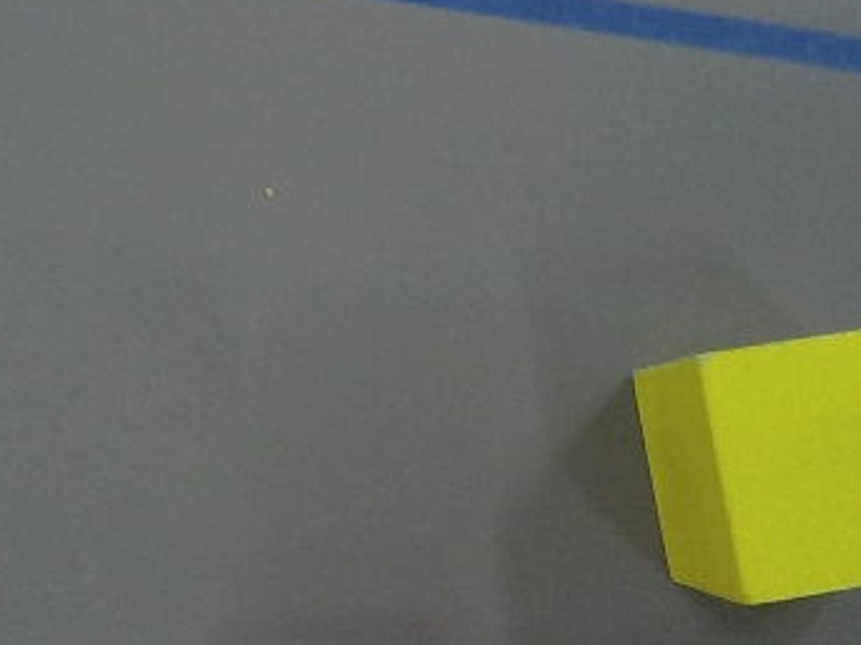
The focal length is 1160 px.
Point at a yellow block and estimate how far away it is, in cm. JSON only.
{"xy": [802, 458], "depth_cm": 24.5}
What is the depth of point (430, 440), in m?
0.29
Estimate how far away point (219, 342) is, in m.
0.30
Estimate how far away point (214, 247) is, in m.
0.30
